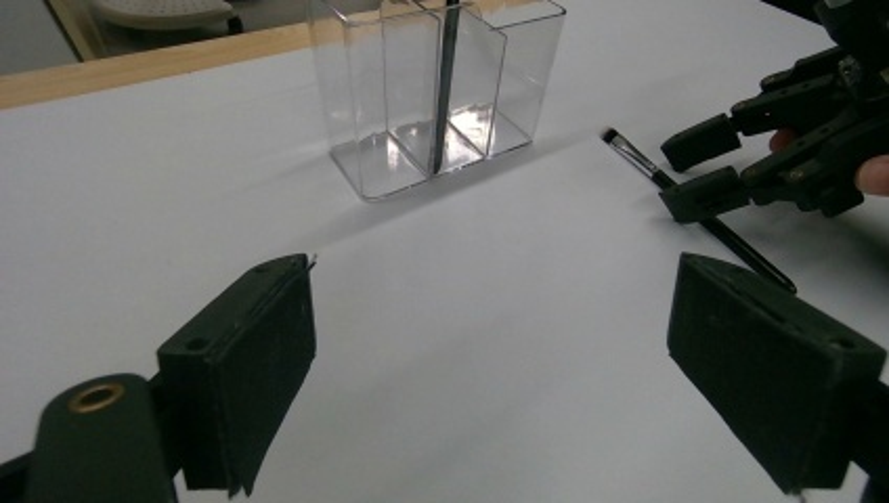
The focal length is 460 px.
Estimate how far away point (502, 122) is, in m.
0.28
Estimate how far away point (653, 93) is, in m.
0.36
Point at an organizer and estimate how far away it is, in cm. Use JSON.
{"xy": [432, 68], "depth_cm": 22.1}
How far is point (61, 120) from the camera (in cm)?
29.8
